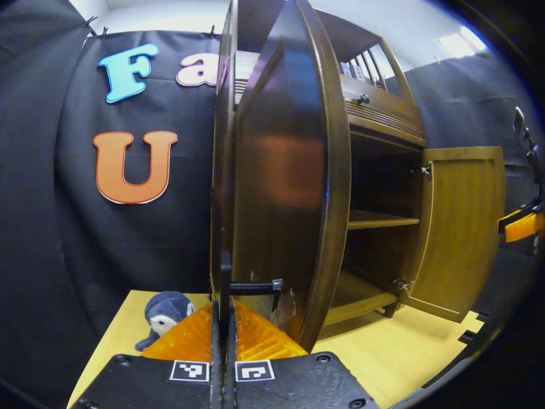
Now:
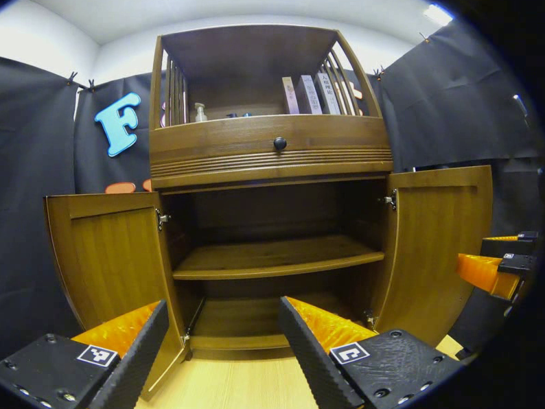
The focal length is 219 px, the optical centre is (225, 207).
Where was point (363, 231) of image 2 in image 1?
[386, 203]
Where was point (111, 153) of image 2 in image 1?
[110, 99]
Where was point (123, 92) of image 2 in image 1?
[139, 43]
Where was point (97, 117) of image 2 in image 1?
[103, 62]
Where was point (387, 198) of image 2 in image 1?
[422, 169]
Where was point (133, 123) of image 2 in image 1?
[145, 71]
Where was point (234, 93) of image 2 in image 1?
hidden
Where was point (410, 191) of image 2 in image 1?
[443, 163]
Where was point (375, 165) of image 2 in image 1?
[417, 139]
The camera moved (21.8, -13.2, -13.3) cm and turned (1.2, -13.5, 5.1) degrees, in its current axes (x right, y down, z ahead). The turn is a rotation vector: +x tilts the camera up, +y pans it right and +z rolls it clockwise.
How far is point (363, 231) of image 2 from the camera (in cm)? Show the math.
Same point in image 1: (386, 203)
Lens distortion: too large to triangulate
Depth by eye ≈ 54.3 cm
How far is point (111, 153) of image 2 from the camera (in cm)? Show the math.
Same point in image 1: (110, 99)
Lens distortion: too large to triangulate
Depth by eye ≈ 88.4 cm
